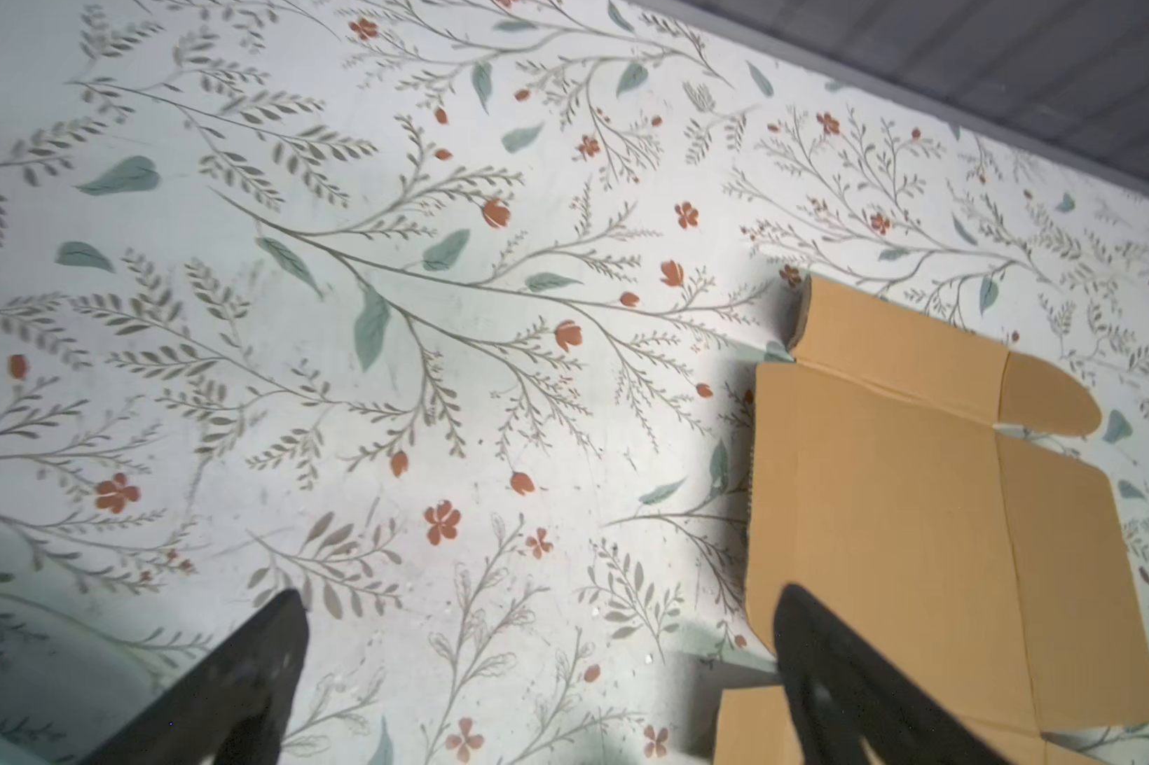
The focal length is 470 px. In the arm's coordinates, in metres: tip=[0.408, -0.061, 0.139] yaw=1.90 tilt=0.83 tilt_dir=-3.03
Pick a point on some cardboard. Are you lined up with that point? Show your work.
Cardboard: at (920, 507)
Where the gripper would land, going straight down: (474, 560)
Gap right in the image: about 0.252 m
Gap up in the image: about 0.021 m
Image right, in the arm's axes = (cos(yaw), sin(yaw)) = (cos(1.90), sin(1.90)) = (-0.323, 0.946)
Image up, in the arm's axes = (-sin(yaw), cos(yaw)) = (-0.946, -0.323)
Move = gap right * image right + gap up * image up = 0.252 * (-0.323, 0.946) + 0.021 * (-0.946, -0.323) = (-0.101, 0.232) m
New position = tip + move = (0.408, -0.061) + (-0.101, 0.232) = (0.307, 0.171) m
Length of the move = sqrt((-0.101)^2 + 0.232^2) = 0.253 m
Lined up (within 0.02 m)? 0.253 >= 0.02, so no
